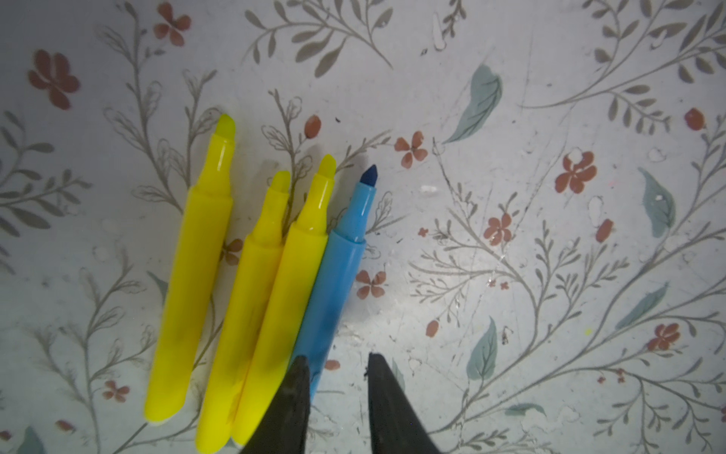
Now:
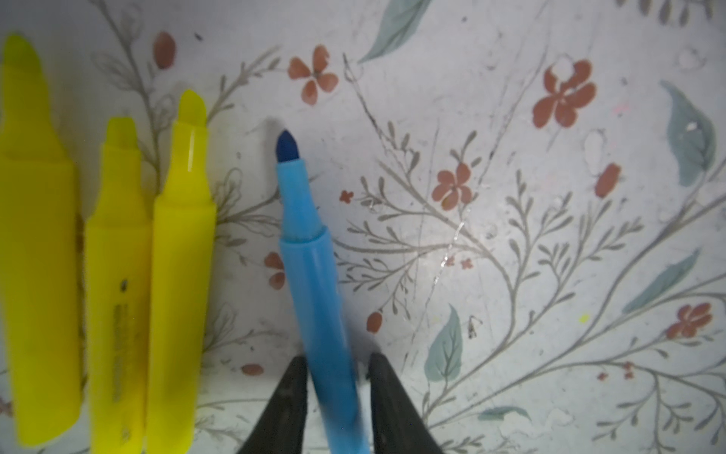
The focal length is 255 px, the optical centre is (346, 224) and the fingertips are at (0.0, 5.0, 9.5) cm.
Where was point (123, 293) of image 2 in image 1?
[257, 297]
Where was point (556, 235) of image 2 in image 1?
[568, 267]
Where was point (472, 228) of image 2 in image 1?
[510, 259]
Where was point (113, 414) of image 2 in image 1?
[227, 395]
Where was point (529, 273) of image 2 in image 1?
[549, 295]
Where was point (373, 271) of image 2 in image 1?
[435, 288]
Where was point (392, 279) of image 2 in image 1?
[449, 294]
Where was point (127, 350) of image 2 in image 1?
[247, 343]
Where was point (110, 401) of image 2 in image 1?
[228, 384]
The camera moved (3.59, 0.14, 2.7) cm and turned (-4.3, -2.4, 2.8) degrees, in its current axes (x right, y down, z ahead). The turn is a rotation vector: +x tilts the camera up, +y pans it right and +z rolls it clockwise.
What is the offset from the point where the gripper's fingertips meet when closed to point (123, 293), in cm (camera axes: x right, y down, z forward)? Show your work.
Match in image 1: (257, 297)
Lens distortion: small
Without the rotation = (257, 297) rotated by (4.3, 2.4, -2.8) degrees = (273, 280)
Disparity in x = 273 - 123 = 150 px
Pixels from centre = 273 - 346 = -73 px
Depth = (focal length * move right - pixels from centre * move ahead) / disparity = (255 * 3.59 - (-73) * 2.7) / 150 = (915.45 - (-197.1)) / 150 = 1112.55 / 150 = 7.4 cm
Right of the camera = (x - centre x) * depth / focal length = (123 - 346) * 7.4 / 255 = -6.5 cm
Down from the camera = (y - centre y) * depth / focal length = (293 - 224) * 7.4 / 255 = 2.0 cm
From the fingertips = (right, down, depth) - fingertips = (-6.5, 2.0, 7.4) - (0.0, 5.0, 9.5) = (-6.5, -3.0, -2.1) cm
Would the fingertips close on that exact spot? no
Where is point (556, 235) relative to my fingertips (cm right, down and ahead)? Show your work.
Match in image 1: (568, 267)
Lens distortion: small
Without the rotation = (568, 267) rotated by (4.3, 2.4, -2.8) degrees = (587, 237)
Disparity in x = 587 - 556 = 31 px
Pixels from centre = 587 - 346 = 241 px
Depth = (focal length * move right - pixels from centre * move ahead) / disparity = (255 * 3.59 - 241 * 2.7) / 31 = (915.45 - 650.7) / 31 = 264.75 / 31 = 8.5 cm
Right of the camera = (x - centre x) * depth / focal length = (556 - 346) * 8.5 / 255 = 7.0 cm
Down from the camera = (y - centre y) * depth / focal length = (235 - 224) * 8.5 / 255 = 0.4 cm
From the fingertips = (right, down, depth) - fingertips = (7.0, 0.4, 8.5) - (0.0, 5.0, 9.5) = (7.0, -4.6, -1.0) cm
Would the fingertips close on that exact spot? no
